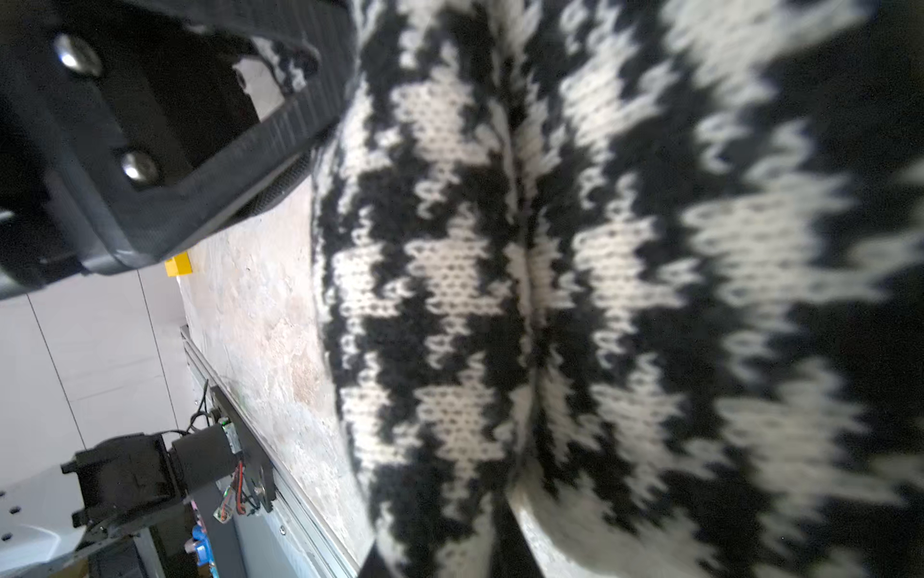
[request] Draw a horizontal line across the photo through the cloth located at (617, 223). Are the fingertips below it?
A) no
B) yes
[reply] B) yes
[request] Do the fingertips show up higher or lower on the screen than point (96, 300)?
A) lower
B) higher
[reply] A) lower
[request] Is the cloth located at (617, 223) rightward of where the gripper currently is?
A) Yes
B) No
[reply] A) Yes
